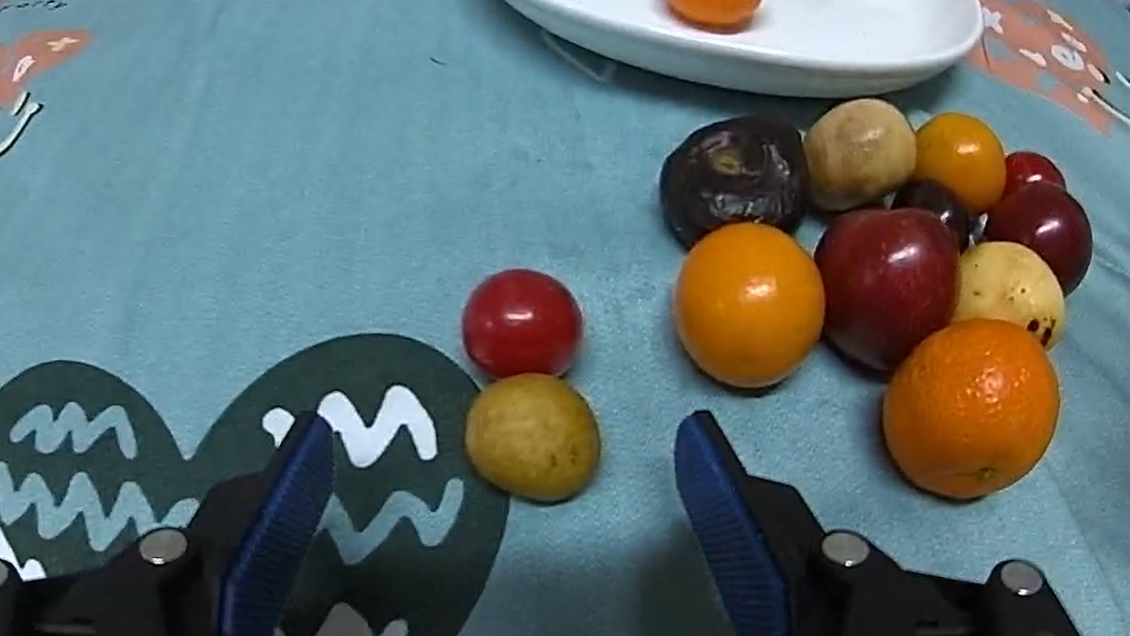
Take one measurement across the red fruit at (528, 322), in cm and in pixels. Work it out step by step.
True size ≈ 2.7 cm
Edges: (462, 327), (583, 318)
Size in the image = sqrt((583 - 462)^2 + (327 - 318)^2) = 121 px
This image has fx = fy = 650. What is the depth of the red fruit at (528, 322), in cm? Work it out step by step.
Distance from the camera = focal length * true size / size in the image = 650 * 2.7 / 121 = 14.5 cm
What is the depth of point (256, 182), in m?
0.206
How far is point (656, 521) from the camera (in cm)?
12.7
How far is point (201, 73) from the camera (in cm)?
25.6
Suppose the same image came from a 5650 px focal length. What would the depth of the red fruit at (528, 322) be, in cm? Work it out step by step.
Distance from the camera = focal length * true size / size in the image = 5650 * 2.7 / 121 = 126.1 cm
